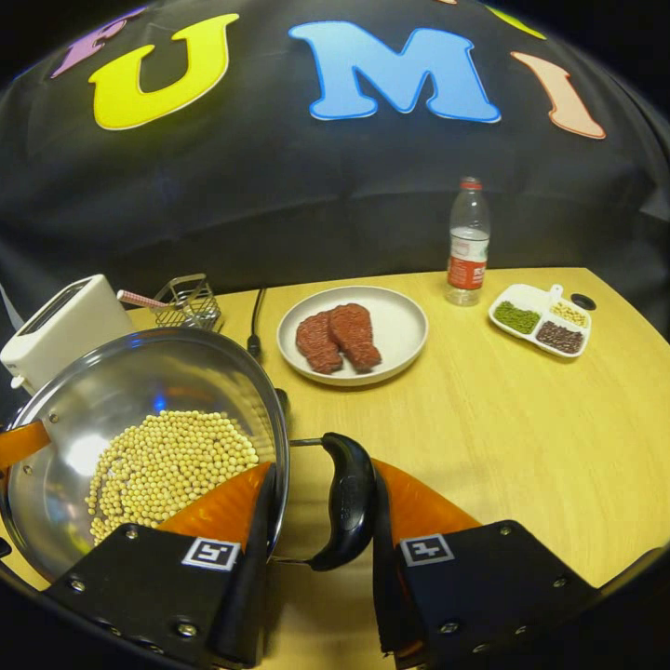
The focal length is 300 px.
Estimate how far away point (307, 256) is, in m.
0.523
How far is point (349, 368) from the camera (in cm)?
36.5
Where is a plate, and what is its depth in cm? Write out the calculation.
Position in the image: (395, 313)
Edge pixels: (277, 335), (426, 335)
Span in the image = 426 − 277 = 149 px
Real span ≈ 20.0 cm
Depth = focal length × real span / span in the image = 300 × 20.0 / 149 = 40.3 cm
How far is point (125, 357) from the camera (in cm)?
22.9
